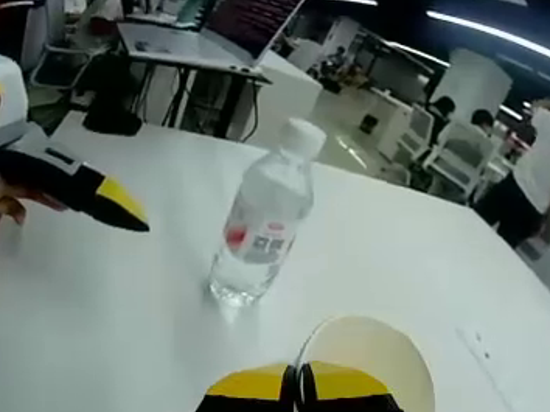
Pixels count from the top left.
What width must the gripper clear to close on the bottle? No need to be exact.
5 cm
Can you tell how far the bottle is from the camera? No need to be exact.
24 cm
